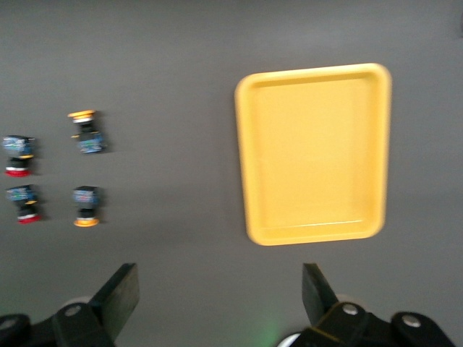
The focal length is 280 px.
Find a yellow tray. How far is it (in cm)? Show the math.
Pixel: (314, 124)
Opposite edges: (311, 69), (325, 240)
Apparent size = √((325 − 311)² + (240 − 69)²) = 172 px
Actual size ≈ 33.3 cm
Distance from the camera = focal length × actual size / apparent size = 280 × 33.3 / 172 = 54.2 cm
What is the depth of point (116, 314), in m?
0.12
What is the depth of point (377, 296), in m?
0.63
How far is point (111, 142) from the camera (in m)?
0.55
